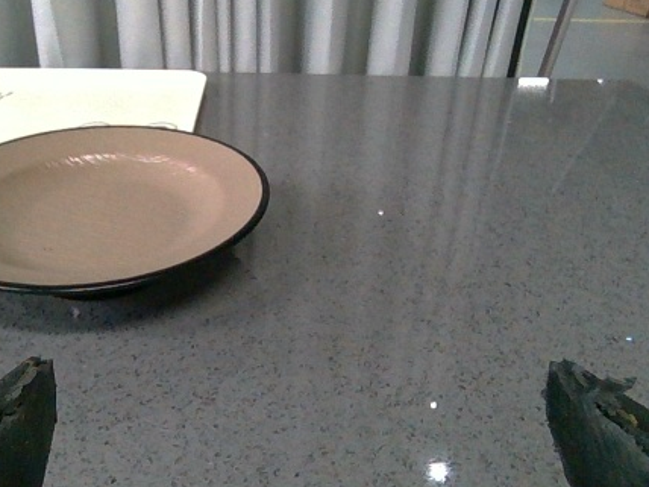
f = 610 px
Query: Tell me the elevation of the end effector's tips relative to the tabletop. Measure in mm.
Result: 148 millimetres
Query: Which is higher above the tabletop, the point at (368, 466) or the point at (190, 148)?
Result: The point at (190, 148)
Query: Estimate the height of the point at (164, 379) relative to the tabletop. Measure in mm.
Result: 0 millimetres
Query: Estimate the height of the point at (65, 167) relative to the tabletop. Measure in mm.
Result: 32 millimetres
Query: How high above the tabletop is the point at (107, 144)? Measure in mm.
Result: 40 millimetres
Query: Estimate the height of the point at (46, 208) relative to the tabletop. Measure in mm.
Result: 23 millimetres
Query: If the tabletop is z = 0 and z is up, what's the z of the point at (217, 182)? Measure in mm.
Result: 35 millimetres
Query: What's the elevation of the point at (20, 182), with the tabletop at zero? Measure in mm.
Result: 33 millimetres
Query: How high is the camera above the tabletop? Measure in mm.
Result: 219 millimetres
